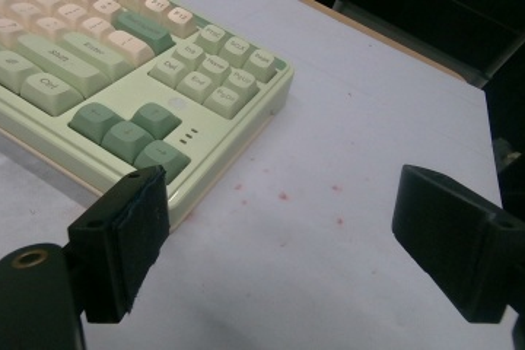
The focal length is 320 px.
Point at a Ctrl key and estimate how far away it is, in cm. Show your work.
Pixel: (47, 92)
Opposite edges: (42, 108), (59, 81)
Size in pixels = sqrt((59 - 42)**2 + (108 - 81)**2) = 32 px
Physical size ~ 1.6 cm
Depth = focal length * physical size / size in pixels = 320 * 1.6 / 32 = 16.0 cm
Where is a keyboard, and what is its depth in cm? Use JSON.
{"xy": [120, 83], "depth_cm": 17.5}
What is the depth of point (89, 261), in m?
0.07
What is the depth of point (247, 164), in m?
0.20
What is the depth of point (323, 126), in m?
0.25
